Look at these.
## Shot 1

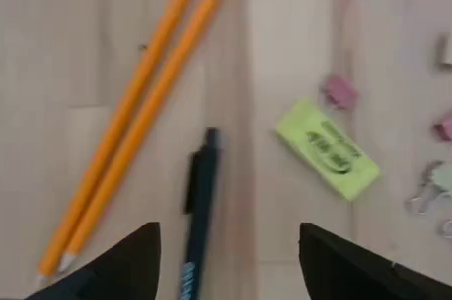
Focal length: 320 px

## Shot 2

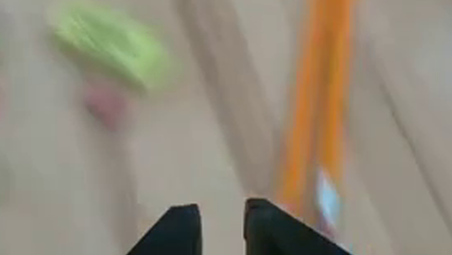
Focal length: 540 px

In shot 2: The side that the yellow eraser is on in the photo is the left.
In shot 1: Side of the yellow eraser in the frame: right.
